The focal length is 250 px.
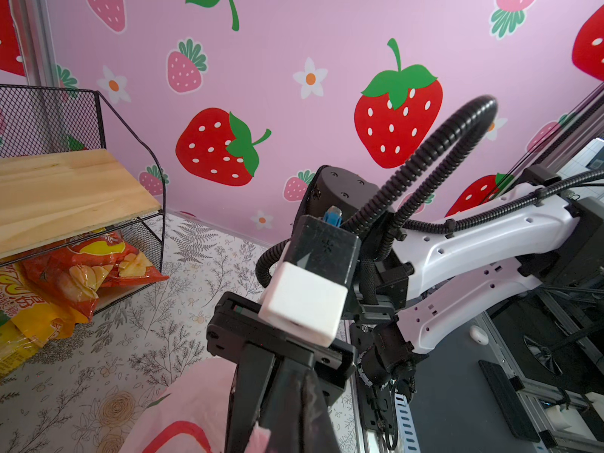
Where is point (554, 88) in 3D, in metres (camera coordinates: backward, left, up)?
(-0.486, -0.478, 0.244)

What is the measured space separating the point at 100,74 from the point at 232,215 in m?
0.370

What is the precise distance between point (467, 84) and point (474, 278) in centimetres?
35.2

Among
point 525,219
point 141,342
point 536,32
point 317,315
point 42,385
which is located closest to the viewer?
point 317,315

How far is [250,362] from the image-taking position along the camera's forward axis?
0.145 m

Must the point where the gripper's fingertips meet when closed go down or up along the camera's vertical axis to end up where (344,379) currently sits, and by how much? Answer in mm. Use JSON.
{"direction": "down", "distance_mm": 43}

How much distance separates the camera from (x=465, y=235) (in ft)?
0.887

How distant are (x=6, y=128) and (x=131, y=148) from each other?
0.188 m

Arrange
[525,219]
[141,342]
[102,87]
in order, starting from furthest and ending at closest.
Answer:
1. [102,87]
2. [141,342]
3. [525,219]

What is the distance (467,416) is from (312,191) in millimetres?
621

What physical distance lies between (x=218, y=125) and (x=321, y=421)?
0.576 meters

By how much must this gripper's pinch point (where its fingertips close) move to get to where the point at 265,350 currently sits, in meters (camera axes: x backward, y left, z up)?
(-0.058, 0.022, -0.015)

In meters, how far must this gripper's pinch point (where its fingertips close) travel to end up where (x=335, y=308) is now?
0.028

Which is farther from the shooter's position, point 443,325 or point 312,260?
point 443,325

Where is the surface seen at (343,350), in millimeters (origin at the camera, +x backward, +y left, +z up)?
(-169, -28, -79)

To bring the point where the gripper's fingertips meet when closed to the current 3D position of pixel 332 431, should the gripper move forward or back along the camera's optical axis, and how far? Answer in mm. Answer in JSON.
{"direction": "back", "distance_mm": 28}

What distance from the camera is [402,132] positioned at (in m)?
0.542

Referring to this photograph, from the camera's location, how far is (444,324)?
0.375m

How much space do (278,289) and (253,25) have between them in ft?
1.643

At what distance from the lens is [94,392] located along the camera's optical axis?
0.332 metres

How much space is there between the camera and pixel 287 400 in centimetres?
7.4

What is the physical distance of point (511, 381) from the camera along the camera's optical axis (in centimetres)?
65.9

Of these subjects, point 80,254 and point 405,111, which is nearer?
point 80,254

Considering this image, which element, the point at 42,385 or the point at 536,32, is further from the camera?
the point at 536,32

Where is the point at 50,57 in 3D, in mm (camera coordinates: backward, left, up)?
(-490, 471, 296)

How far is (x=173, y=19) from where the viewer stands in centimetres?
45.5

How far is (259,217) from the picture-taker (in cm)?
68.4
